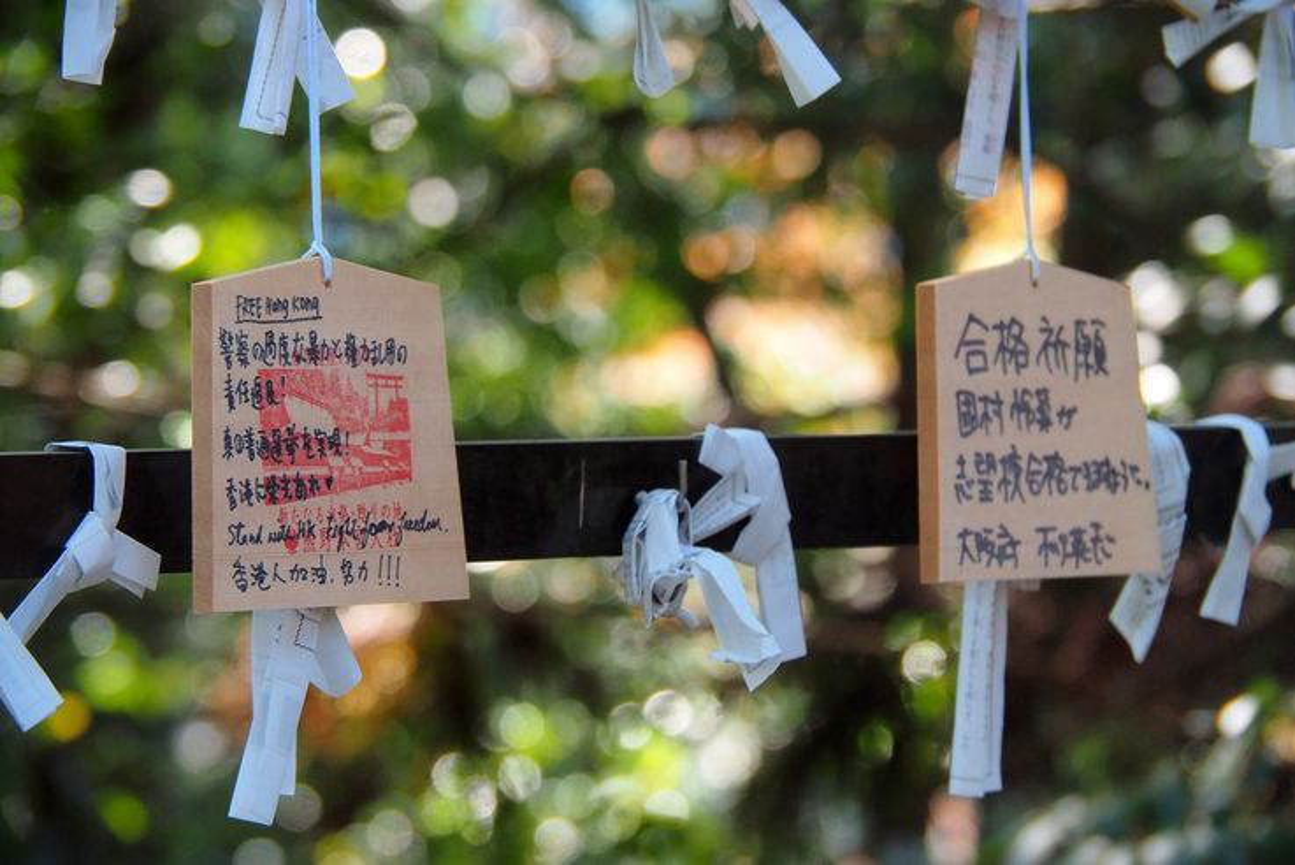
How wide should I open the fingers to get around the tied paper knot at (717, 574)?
Around 58 mm.
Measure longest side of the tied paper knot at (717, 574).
Around 91 mm.
